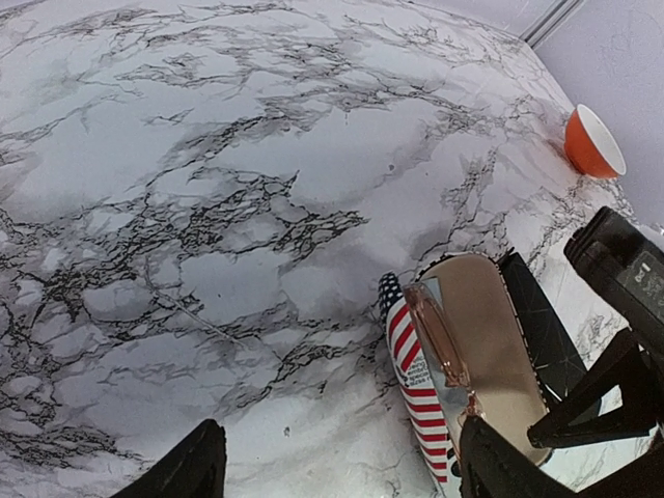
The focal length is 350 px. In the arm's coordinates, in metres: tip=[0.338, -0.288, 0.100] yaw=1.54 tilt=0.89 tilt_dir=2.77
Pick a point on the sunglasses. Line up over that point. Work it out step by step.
Sunglasses: at (436, 332)
Spot straight below the gripper: (277, 417)
Offset right in the image ≈ 0.078 m
Offset up in the image ≈ 0.044 m
Image right, in the arm's axes = (cos(yaw), sin(yaw)) = (cos(1.54), sin(1.54)) = (0.031, 1.000)
Image up, in the arm's axes = (-sin(yaw), cos(yaw)) = (-1.000, 0.031)
Move = offset right × image right + offset up × image up = 0.078 × (0.031, 1.000) + 0.044 × (-1.000, 0.031) = (-0.042, 0.079) m
New position = tip + move = (0.338, -0.288) + (-0.042, 0.079) = (0.296, -0.209) m
Distance to move = √((-0.042)² + 0.079²) = 0.089 m
Already lined up (within 0.02 m)? 0.089 ≥ 0.02, so no
